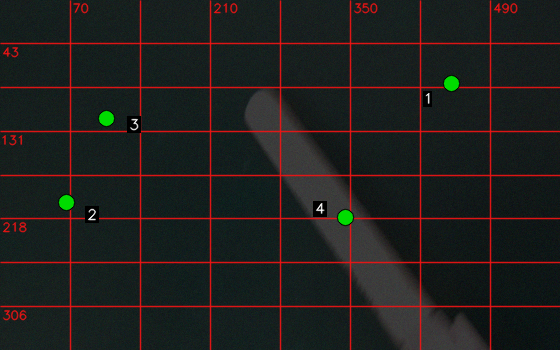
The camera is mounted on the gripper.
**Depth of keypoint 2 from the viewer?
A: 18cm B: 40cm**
A

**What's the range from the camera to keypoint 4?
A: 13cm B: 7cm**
A

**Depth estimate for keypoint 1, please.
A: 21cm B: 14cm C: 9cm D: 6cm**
B

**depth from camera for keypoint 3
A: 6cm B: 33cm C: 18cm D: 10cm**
C

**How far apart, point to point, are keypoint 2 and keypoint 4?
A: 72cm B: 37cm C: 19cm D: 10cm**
D

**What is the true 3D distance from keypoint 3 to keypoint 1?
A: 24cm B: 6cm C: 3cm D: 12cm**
D

